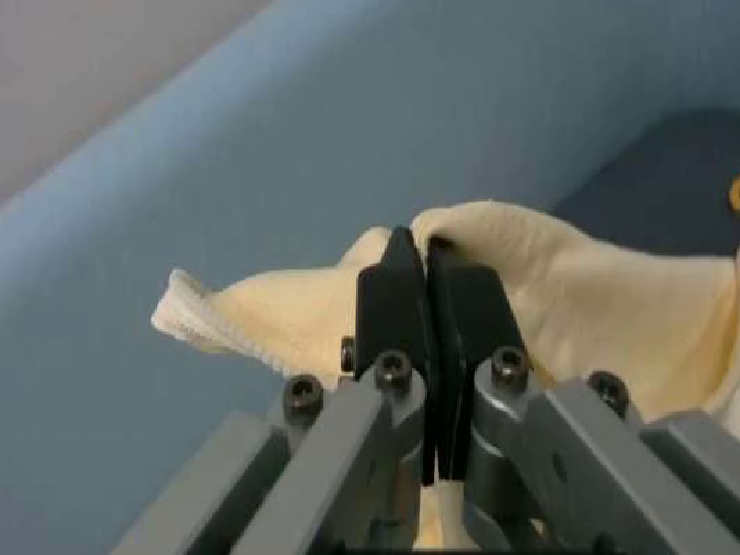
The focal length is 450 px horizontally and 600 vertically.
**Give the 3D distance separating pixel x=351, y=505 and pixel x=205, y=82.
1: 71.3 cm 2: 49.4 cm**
2

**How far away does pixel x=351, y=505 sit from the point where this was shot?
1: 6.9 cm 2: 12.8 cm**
1

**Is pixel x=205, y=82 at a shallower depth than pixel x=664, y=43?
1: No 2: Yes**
2

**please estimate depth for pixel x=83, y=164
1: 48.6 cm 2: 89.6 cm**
1

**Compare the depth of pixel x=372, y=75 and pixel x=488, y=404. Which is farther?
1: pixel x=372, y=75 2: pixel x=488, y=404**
1

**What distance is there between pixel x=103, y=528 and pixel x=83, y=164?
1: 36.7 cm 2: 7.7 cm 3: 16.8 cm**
1

